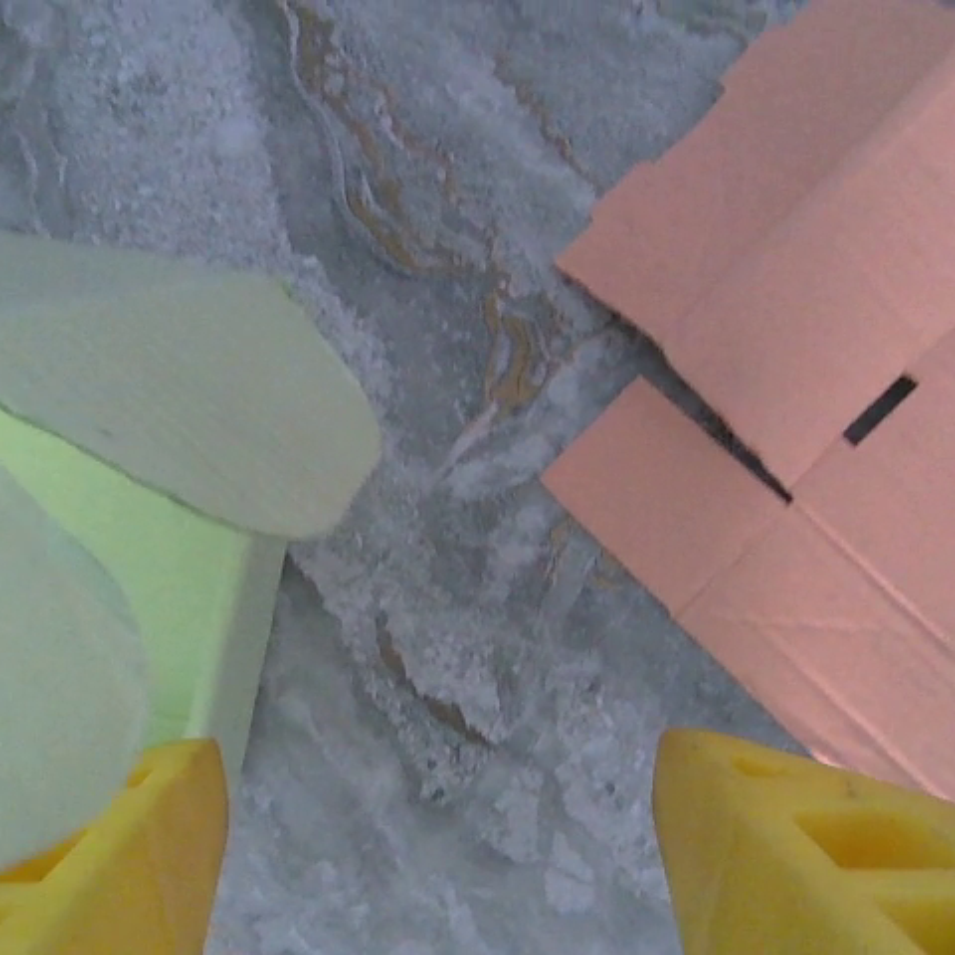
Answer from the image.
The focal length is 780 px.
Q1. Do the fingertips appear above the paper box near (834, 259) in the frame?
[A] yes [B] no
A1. [B] no

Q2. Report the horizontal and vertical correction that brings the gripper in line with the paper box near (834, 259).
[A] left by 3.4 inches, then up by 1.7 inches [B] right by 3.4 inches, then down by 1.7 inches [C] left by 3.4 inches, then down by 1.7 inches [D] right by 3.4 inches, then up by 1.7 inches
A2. [D] right by 3.4 inches, then up by 1.7 inches

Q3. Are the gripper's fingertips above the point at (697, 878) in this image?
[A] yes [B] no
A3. [A] yes

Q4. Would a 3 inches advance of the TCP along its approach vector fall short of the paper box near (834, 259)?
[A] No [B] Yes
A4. [B] Yes

